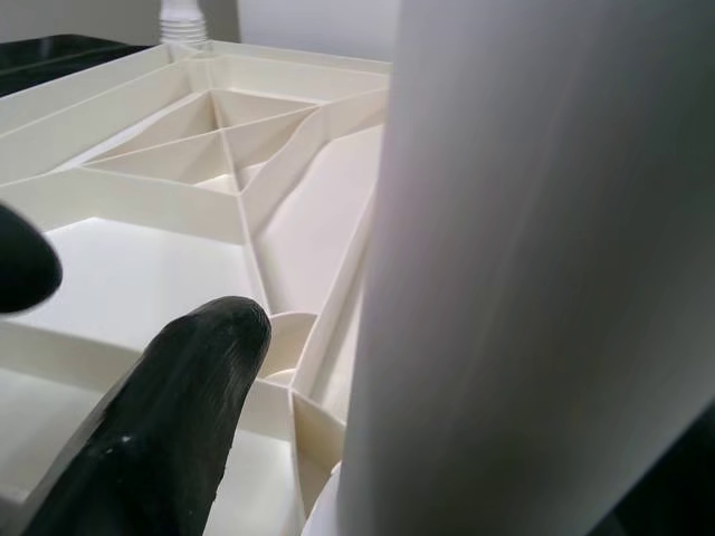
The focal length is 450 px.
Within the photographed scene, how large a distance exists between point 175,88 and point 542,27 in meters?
0.397

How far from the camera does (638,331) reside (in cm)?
4.7

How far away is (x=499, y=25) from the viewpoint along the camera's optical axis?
44mm

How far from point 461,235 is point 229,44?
17.06 inches

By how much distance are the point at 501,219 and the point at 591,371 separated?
0.020 metres

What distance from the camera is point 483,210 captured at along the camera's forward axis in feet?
0.159

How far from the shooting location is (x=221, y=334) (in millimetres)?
77

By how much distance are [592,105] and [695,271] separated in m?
0.019

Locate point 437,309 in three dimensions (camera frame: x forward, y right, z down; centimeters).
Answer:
(5.6, 1.0, 0.6)

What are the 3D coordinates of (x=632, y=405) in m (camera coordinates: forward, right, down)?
(0.052, 0.032, 0.016)

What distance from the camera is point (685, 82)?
37 millimetres

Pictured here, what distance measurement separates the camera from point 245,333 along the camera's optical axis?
0.081 m

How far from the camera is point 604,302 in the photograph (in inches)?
1.81

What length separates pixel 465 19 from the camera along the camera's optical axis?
6.4 centimetres

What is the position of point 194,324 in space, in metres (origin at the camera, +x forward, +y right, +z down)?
(0.077, -0.027, 0.010)

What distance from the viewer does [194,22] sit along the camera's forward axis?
0.442 m
